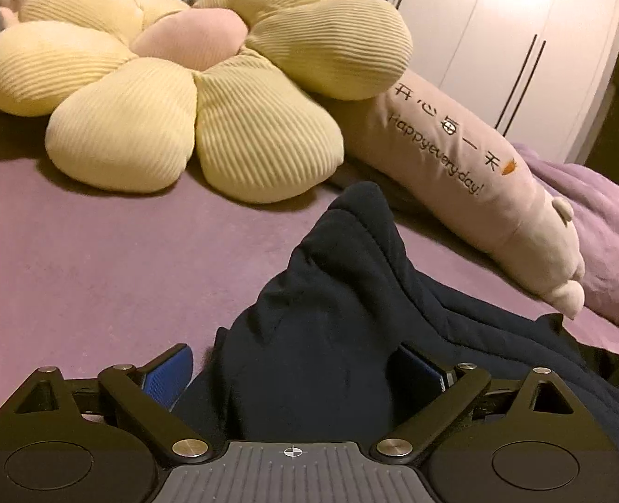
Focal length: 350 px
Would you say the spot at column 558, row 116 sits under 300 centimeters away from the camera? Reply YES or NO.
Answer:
YES
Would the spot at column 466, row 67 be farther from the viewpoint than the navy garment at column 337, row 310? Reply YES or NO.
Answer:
YES
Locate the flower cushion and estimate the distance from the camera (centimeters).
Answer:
column 198, row 87, 33.4 centimeters
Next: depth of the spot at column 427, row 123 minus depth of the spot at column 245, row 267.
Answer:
about 12.8 centimeters
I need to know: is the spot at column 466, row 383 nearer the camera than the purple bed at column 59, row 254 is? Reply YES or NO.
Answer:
YES
